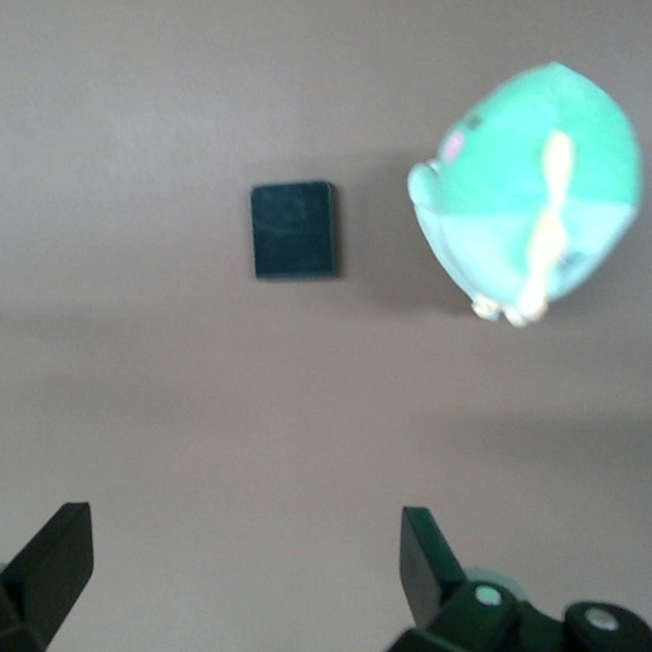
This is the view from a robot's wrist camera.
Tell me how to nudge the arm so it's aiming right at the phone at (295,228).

Jog 2.2 centimetres to the right and 11.1 centimetres up.

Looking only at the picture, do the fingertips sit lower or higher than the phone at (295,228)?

In the picture, the fingertips appear lower than the phone at (295,228).

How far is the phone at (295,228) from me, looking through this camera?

The phone at (295,228) sits about 45.5 centimetres away.

